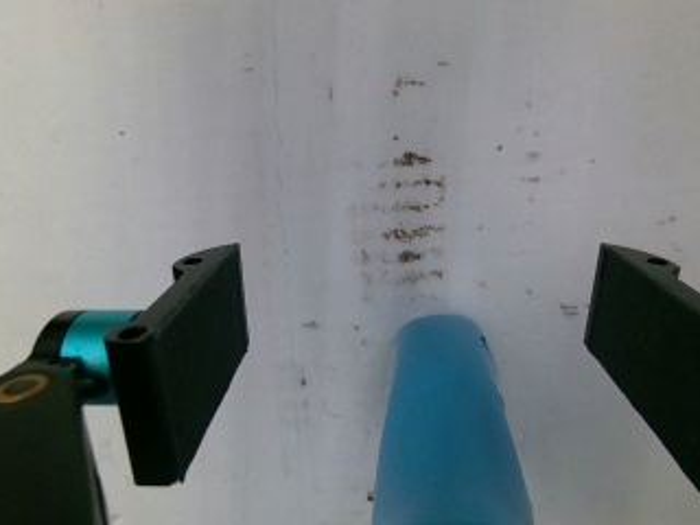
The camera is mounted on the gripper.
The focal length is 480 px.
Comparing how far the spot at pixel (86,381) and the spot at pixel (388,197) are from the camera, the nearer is the spot at pixel (86,381).
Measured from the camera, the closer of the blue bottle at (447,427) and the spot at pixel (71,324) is the spot at pixel (71,324).
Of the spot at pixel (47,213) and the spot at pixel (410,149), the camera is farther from the spot at pixel (47,213).
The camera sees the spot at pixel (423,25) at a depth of twenty centimetres.
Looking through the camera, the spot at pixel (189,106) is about twenty-three centimetres away.
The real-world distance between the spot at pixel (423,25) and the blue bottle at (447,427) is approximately sixteen centimetres.
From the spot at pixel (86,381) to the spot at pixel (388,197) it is seventeen centimetres.
